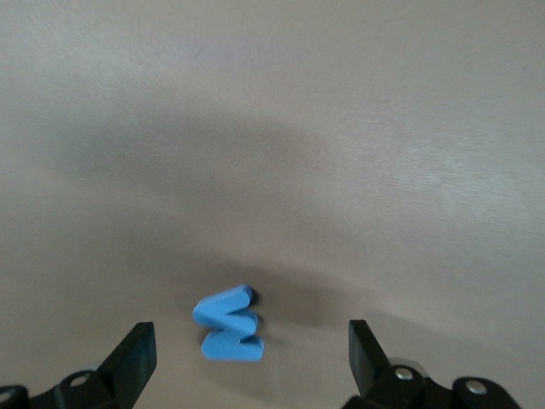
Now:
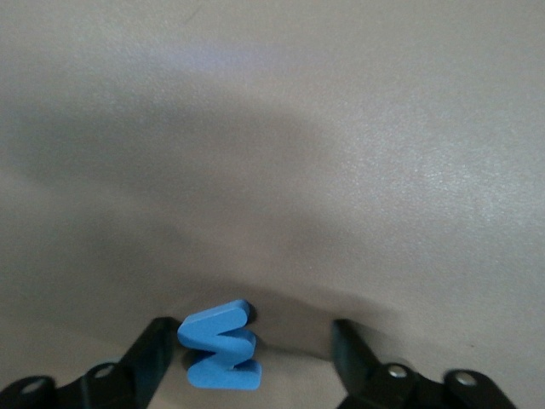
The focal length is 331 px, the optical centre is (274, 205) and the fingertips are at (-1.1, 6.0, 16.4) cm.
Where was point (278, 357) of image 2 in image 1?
[277, 333]
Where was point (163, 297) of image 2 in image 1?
[179, 282]
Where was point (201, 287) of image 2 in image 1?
[212, 274]
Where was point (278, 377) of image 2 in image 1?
[278, 350]
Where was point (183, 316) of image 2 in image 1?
[197, 299]
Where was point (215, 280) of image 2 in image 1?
[223, 269]
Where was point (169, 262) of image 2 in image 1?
[184, 254]
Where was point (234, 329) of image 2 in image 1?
[239, 309]
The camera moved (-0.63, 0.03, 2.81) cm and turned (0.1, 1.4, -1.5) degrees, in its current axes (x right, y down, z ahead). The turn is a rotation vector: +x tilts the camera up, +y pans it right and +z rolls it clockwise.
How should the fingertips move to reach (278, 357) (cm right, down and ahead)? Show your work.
Match in image 1: (277, 333)
Lens distortion: small
Without the rotation = (277, 333) rotated by (-0.1, -1.4, 1.5) degrees = (266, 334)
Shift in y = 334 − 357 = -23 px
Pixels from centre = 334 − 205 = 129 px
Depth = (focal length × move down − pixels from centre × move ahead) / shift = (331 × 0.03 − 129 × 2.81) / (-23) = (9.93 − 362.49) / (-23) = -352.56 / (-23) = 15.3 cm
Right of the camera = (x − centre x) × depth / focal length = (278 − 274) × 15.3 / 331 = 0.2 cm
Down from the camera = (y − centre y) × depth / focal length = (357 − 205) × 15.3 / 331 = 7.0 cm
Offset = (right, down, depth) − fingertips = (0.2, 7.0, 15.3) − (-1.1, 6.0, 16.4) = (1.3, 1.0, -1.1) cm
Between the fingers? yes
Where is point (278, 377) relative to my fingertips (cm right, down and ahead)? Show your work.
Match in image 1: (278, 350)
Lens distortion: small
Without the rotation = (278, 350) rotated by (-0.1, -1.4, 1.5) degrees = (266, 351)
Shift in y = 351 − 377 = -26 px
Pixels from centre = 351 − 205 = 146 px
Depth = (focal length × move down − pixels from centre × move ahead) / shift = (331 × 0.03 − 146 × 2.81) / (-26) = (9.93 − 410.26) / (-26) = -400.33 / (-26) = 15.4 cm
Right of the camera = (x − centre x) × depth / focal length = (278 − 274) × 15.4 / 331 = 0.2 cm
Down from the camera = (y − centre y) × depth / focal length = (377 − 205) × 15.4 / 331 = 8.0 cm
Offset = (right, down, depth) − fingertips = (0.2, 8.0, 15.4) − (-1.1, 6.0, 16.4) = (1.3, 2.0, -1.0) cm
Between the fingers? no
